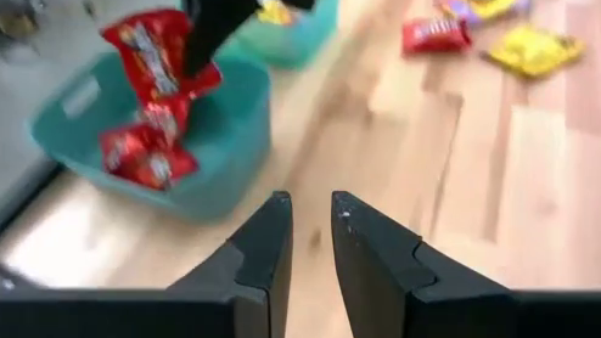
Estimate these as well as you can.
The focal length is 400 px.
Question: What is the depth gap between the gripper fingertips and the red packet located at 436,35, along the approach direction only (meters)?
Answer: ~0.359 meters

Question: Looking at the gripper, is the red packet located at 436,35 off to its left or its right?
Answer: right

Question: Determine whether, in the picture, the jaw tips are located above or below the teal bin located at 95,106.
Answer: below

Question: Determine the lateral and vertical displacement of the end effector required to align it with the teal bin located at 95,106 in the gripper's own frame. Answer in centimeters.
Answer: left: 20.0 centimeters and down: 5.3 centimeters

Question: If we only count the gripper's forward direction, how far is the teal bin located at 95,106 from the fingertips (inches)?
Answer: ~11.8 inches

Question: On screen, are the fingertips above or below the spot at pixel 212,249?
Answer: above

